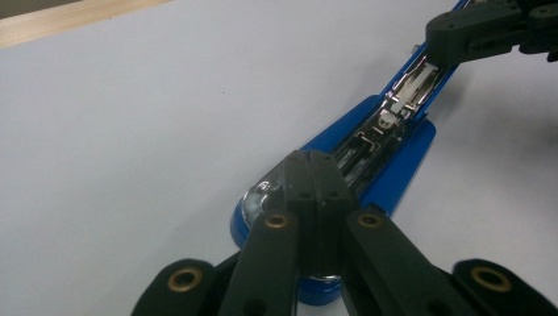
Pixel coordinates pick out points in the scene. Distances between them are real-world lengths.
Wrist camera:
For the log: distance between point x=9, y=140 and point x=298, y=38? about 21.5 centimetres
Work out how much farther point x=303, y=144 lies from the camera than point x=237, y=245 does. about 4.7 centimetres
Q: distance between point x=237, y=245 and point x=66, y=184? about 9.0 centimetres
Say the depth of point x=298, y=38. about 25.5 centimetres
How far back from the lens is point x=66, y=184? about 13.8 centimetres
